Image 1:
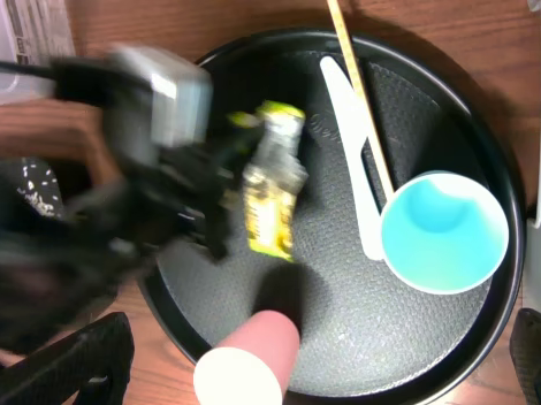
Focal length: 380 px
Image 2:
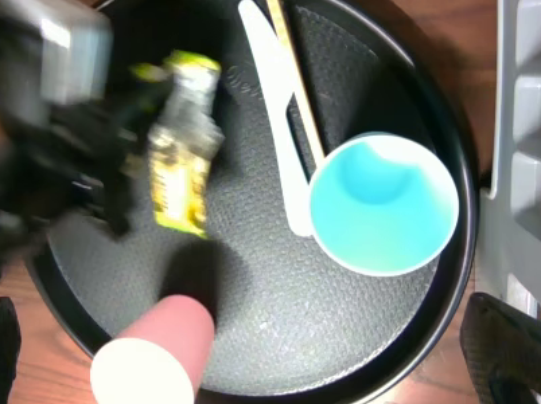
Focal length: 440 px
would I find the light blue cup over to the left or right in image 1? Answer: right
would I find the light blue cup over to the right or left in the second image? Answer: right
